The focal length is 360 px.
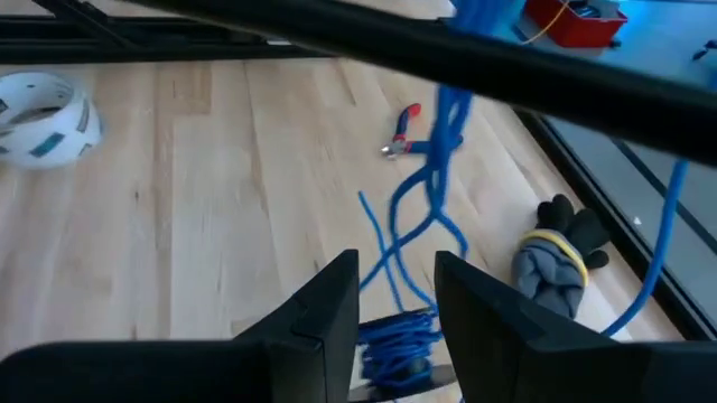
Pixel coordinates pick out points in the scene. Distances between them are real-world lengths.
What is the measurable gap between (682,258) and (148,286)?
1.890 meters

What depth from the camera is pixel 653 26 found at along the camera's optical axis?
109.99 inches

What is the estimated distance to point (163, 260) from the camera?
1.016 feet

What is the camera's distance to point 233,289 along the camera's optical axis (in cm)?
30.5

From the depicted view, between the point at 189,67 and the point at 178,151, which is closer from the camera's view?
the point at 178,151

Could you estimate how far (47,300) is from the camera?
27.7 centimetres

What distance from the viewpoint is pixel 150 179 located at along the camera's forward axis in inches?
14.05

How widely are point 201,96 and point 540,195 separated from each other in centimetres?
42.5

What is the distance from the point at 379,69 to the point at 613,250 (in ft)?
1.241

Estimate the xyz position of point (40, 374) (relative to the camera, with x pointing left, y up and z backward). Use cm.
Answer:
(3.2, -1.7, -3.5)

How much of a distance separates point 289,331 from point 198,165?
36.0cm

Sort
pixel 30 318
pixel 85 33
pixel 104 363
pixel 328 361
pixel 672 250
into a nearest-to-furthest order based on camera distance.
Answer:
pixel 104 363 → pixel 328 361 → pixel 30 318 → pixel 85 33 → pixel 672 250

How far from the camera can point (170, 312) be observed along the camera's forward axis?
286 millimetres

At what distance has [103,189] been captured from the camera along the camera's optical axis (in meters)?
0.342

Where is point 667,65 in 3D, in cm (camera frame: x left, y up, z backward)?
(-205.2, 93.5, -244.0)

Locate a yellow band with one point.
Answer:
(576, 259)

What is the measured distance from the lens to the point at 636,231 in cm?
39.4
